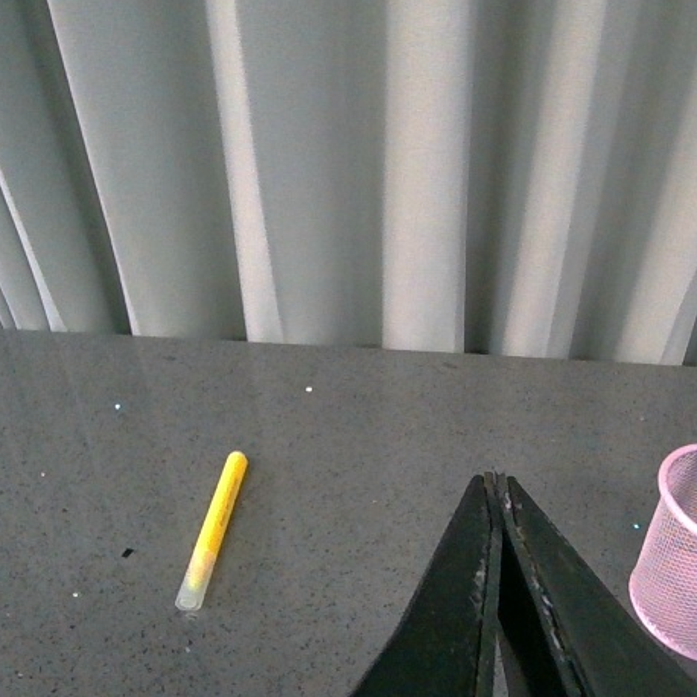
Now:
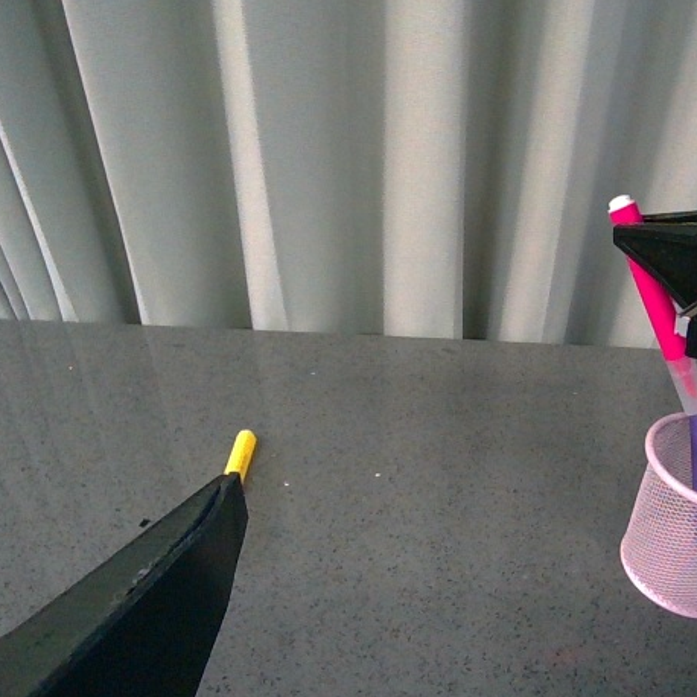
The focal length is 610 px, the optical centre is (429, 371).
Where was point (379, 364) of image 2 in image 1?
[377, 379]
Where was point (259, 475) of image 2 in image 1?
[250, 500]
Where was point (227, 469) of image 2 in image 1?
[216, 494]
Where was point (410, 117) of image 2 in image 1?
[411, 125]
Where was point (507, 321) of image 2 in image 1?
[510, 335]
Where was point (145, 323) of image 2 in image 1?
[135, 334]
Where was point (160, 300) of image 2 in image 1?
[152, 310]
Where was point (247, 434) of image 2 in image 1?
[237, 456]
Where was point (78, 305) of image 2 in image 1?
[66, 314]
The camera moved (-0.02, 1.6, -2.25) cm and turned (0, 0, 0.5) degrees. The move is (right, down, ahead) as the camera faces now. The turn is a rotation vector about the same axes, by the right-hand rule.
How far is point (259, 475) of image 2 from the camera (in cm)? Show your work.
Match in image 1: (250, 500)
Lens distortion: small
With the camera's turn undone = (250, 500) rotated by (0, 0, -0.5) degrees = (251, 502)
Parallax in y = 502 − 475 = 27 px
Pixels from centre = 502 − 371 = 131 px
Depth = (focal length × move down − pixels from centre × move ahead) ÷ parallax = (610 × 1.6 − 131 × (-2.25)) ÷ 27 = (976 − (-294.75)) ÷ 27 = 1270.75 ÷ 27 = 47.1 cm
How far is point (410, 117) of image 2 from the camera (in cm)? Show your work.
Match in image 1: (411, 125)
Lens distortion: small
With the camera's turn undone = (411, 125) rotated by (0, 0, -0.5) degrees = (409, 125)
Parallax in y = 125 − 117 = 8 px, too small to triangulate
Depth ≈ 54.2 cm
